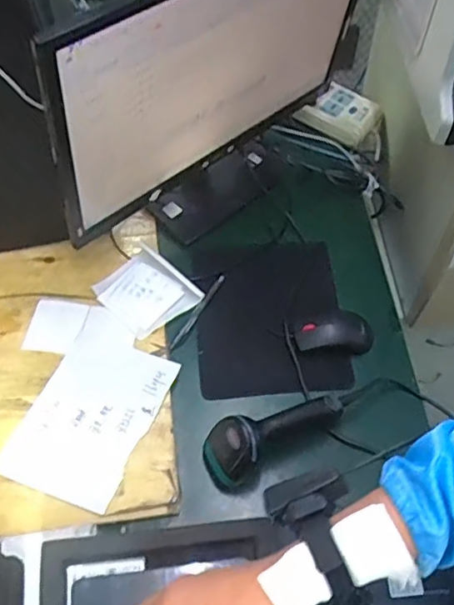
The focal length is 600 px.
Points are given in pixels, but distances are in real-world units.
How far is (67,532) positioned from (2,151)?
449 millimetres

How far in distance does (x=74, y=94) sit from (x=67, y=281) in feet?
1.022

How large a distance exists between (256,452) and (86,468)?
20.7cm

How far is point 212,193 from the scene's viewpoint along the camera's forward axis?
0.970 meters

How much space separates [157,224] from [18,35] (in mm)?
339

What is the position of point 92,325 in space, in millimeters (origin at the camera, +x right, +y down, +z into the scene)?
(-179, 33, 823)

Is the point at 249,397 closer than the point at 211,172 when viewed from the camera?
Yes

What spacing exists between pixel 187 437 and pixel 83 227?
0.299 metres

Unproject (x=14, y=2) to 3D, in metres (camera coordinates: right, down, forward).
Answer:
(-0.201, -0.284, 0.631)

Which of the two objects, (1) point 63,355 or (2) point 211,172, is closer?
(1) point 63,355

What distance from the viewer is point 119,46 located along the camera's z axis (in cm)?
62.9

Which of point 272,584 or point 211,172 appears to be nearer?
point 272,584

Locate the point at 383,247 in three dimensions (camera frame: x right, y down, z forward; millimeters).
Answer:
(278, -95, 1059)

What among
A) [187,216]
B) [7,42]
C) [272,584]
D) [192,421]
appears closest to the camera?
[272,584]

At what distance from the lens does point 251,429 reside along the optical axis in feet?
2.196

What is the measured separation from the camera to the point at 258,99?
92.4 centimetres

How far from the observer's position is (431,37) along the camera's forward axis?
70.8cm

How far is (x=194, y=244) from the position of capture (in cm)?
90.2

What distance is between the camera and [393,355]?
79.9 centimetres

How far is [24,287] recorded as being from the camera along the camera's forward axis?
87.5 centimetres

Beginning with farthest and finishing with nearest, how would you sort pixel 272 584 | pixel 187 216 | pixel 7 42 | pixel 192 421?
pixel 187 216
pixel 192 421
pixel 7 42
pixel 272 584

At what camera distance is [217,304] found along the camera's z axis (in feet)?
2.784

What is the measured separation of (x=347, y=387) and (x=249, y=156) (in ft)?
1.421
